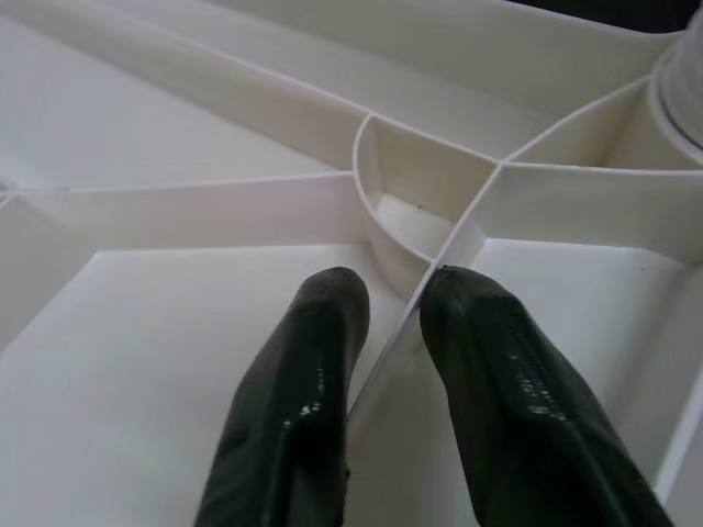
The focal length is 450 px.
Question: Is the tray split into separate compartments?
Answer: Yes, it is.

Question: Report the depth value at the spot at pixel (668, 147). Answer in a sentence.
Answer: From the viewpoint of this photo, the spot at pixel (668, 147) is 0.108 metres away.

Question: distance the spot at pixel (509, 337) and the thin rib at (412, 305)
Answer in a sentence.
Answer: A straight line from the spot at pixel (509, 337) to the thin rib at (412, 305) would be 0.031 metres long.

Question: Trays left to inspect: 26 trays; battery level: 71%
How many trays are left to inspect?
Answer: 26 trays.

Question: By how much does the camera's distance to the spot at pixel (274, 133) exceed its distance to the spot at pixel (509, 337)? Answer in a sentence.
Answer: The depth offset of the spot at pixel (274, 133) relative to the spot at pixel (509, 337) is 0.113 metres.

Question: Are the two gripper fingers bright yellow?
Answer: No, they're dark, nearly black.

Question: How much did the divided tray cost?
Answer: Can't tell from the photo.

Question: How far off is the thin rib at (412, 305) from whoever took this picture? Answer in a sentence.
Answer: Seen from the camera, the thin rib at (412, 305) lies at a depth of 0.095 metres.

